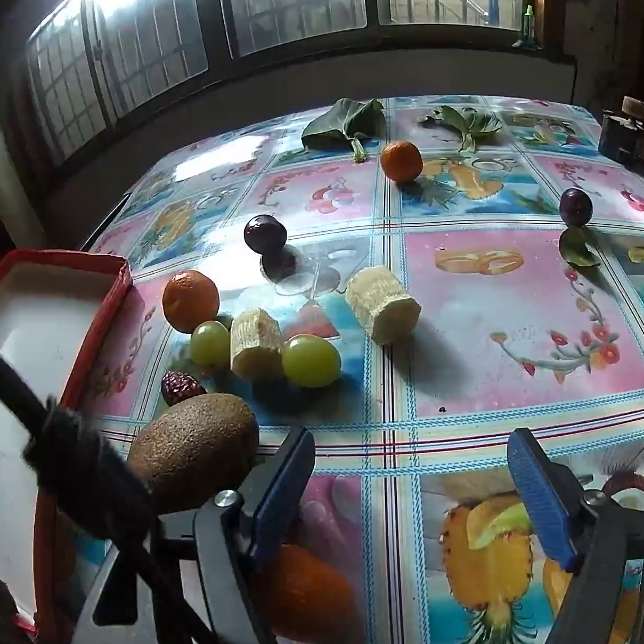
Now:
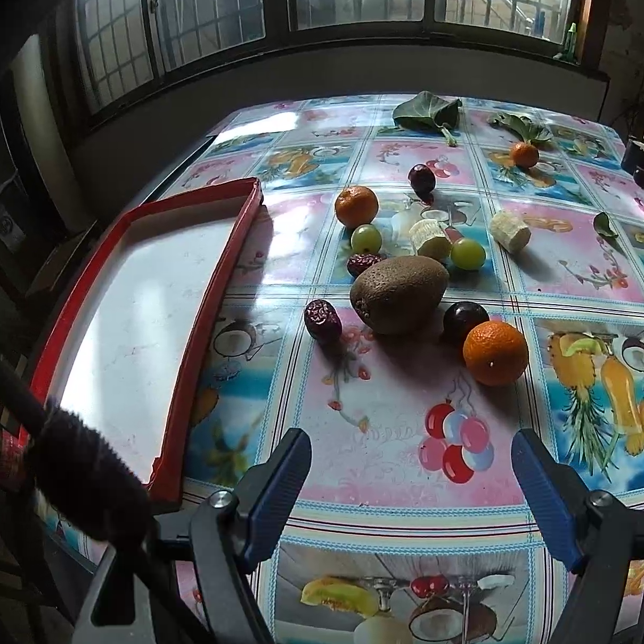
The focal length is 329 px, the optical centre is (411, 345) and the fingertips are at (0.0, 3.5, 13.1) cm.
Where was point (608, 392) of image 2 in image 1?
[552, 600]
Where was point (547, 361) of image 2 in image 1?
[436, 563]
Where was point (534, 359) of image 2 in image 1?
[409, 563]
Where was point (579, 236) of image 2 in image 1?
[534, 275]
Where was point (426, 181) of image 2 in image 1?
[269, 237]
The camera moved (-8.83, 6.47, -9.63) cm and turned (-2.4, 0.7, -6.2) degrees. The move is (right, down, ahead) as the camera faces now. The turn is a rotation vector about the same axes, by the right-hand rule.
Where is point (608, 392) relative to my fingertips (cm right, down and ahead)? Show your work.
Same point in image 1: (552, 600)
Lens distortion: too large to triangulate
Estimated depth ~ 18.6 cm
Right of the camera ~ 12.9 cm
Down from the camera ~ 3.1 cm
Offset = (right, down, depth) - fingertips = (12.9, 3.1, 18.6) - (0.0, 3.5, 13.1) = (12.9, -0.4, 5.5) cm
Between the fingers? no
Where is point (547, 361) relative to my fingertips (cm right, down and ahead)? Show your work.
Same point in image 1: (436, 563)
Lens distortion: too large to triangulate
Estimated depth ~ 19.9 cm
Right of the camera ~ 8.8 cm
Down from the camera ~ 1.0 cm
Offset = (right, down, depth) - fingertips = (8.8, 1.0, 19.9) - (0.0, 3.5, 13.1) = (8.8, -2.5, 6.8) cm
Between the fingers? no
